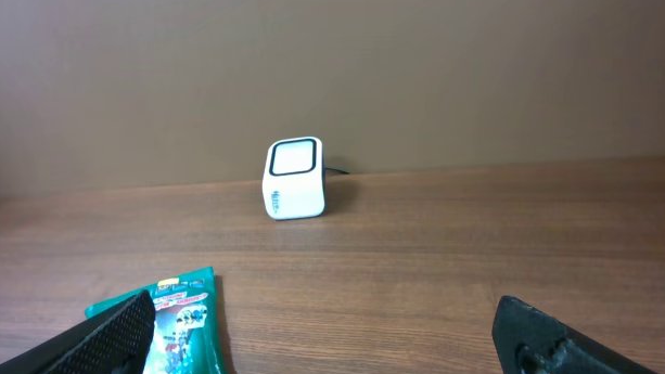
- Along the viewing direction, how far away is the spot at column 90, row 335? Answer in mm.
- The depth is 69 mm.
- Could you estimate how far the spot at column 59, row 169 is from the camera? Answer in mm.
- Looks like 765 mm.
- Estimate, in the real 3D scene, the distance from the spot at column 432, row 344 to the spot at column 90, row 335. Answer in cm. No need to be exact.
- 28 cm or so.
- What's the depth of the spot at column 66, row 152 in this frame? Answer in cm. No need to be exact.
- Its depth is about 74 cm.
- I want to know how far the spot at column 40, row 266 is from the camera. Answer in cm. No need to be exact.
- About 51 cm from the camera.
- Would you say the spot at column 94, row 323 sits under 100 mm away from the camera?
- Yes.
